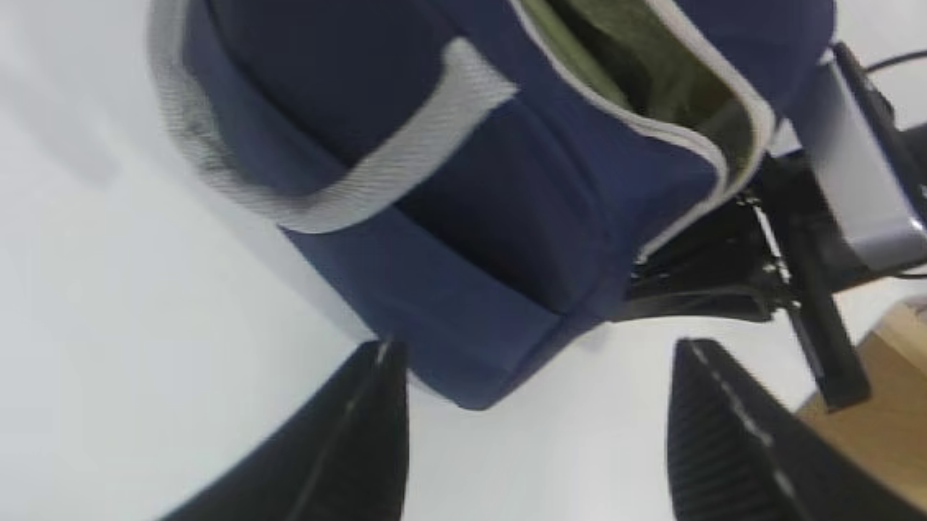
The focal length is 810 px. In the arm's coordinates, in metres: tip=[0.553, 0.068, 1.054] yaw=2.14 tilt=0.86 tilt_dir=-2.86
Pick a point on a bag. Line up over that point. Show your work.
Bag: at (484, 53)
Where the gripper would land: (340, 510)
Gap right in the image ≈ 0.001 m
Gap up in the image ≈ 0.093 m
Image right, in the arm's axes = (cos(yaw), sin(yaw)) = (cos(2.14), sin(2.14)) = (-0.539, 0.842)
Image up, in the arm's axes = (-sin(yaw), cos(yaw)) = (-0.842, -0.539)
Move = gap right × image right + gap up × image up = 0.001 × (-0.539, 0.842) + 0.093 × (-0.842, -0.539) = (-0.079, -0.049) m
Goal = tip + move = (0.553, 0.068) + (-0.079, -0.049) = (0.474, 0.019) m
Length of the move = √((-0.079)² + (-0.049)²) = 0.093 m
Lined up before the move (within 0.02 m)? 0.093 ≥ 0.02, so no
